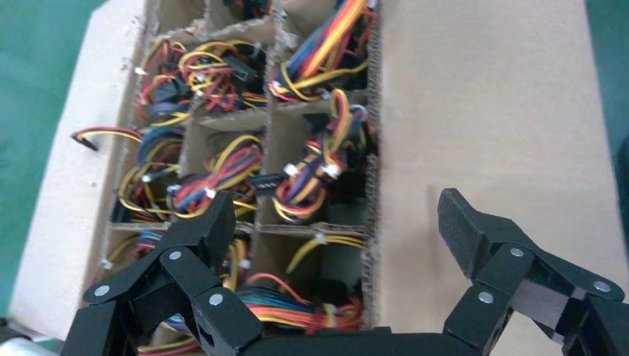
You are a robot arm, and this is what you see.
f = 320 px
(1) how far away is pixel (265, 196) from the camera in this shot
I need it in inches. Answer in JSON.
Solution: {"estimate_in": 8.7}
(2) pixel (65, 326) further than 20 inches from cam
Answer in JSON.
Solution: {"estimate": false}
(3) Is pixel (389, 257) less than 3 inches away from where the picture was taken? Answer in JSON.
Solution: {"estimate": false}
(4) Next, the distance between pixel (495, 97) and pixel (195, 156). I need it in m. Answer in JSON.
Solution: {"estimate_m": 0.224}
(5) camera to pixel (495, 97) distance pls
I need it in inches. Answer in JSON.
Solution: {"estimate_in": 7.1}
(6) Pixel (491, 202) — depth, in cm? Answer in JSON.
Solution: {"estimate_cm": 16.7}
